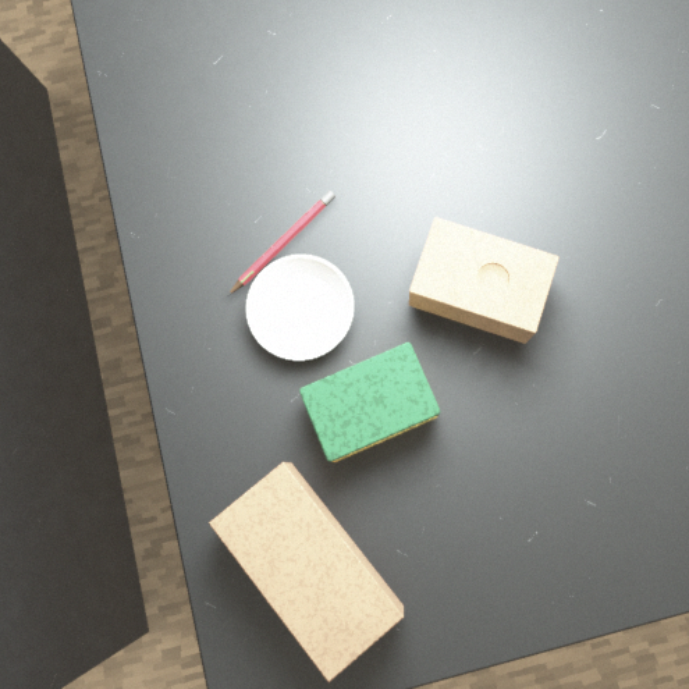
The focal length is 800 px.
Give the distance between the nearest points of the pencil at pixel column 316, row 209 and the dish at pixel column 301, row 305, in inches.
0.4
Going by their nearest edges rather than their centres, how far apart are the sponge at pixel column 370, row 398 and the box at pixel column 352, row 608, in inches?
1.0
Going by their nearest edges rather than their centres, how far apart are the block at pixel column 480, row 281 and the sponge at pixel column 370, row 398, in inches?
1.4
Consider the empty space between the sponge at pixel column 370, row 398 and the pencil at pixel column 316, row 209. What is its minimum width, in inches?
4.0
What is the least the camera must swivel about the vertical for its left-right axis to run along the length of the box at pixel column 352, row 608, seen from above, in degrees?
51
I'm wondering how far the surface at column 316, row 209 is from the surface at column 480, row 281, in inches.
6.1
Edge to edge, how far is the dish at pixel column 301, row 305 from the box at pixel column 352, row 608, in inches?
3.1
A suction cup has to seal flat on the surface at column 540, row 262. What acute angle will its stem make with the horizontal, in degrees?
90
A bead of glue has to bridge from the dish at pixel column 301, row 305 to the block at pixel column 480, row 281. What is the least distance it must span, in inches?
1.7
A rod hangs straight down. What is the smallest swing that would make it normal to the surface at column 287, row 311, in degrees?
0
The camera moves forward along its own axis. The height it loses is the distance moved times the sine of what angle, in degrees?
80
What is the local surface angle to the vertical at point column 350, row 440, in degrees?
90
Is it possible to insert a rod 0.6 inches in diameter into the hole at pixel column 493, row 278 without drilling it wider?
Yes.
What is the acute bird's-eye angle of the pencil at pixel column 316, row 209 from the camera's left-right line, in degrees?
45
